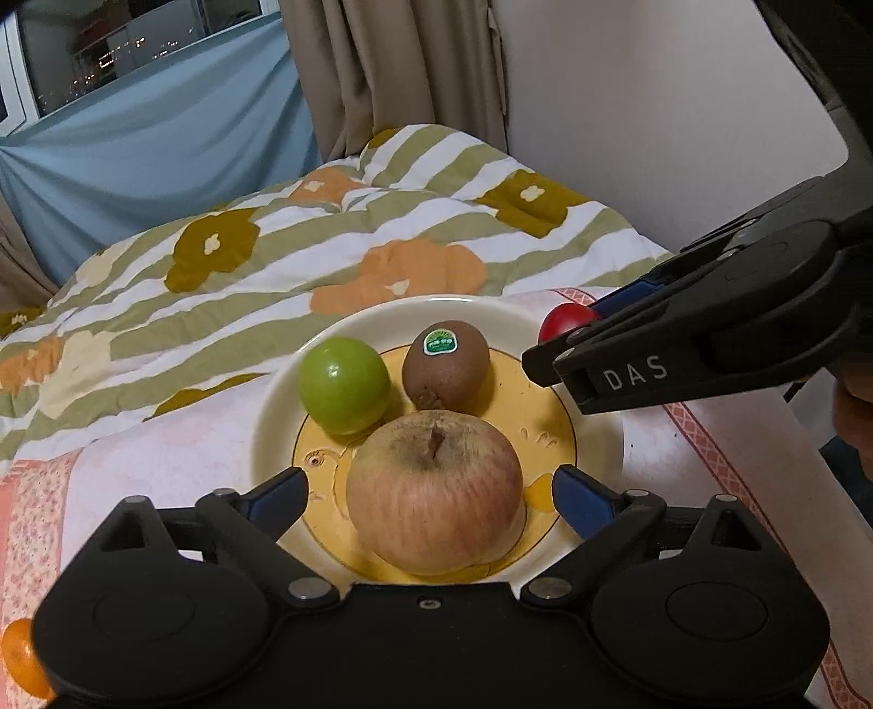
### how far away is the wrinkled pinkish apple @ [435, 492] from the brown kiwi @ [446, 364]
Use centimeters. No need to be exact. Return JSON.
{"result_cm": 9}

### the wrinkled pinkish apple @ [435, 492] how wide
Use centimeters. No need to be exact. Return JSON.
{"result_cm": 7}

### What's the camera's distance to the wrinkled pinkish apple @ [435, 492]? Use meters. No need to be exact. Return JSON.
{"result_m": 0.14}

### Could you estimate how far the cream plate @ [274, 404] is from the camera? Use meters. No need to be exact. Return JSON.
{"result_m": 0.23}

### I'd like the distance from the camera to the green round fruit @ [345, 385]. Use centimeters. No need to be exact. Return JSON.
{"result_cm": 21}

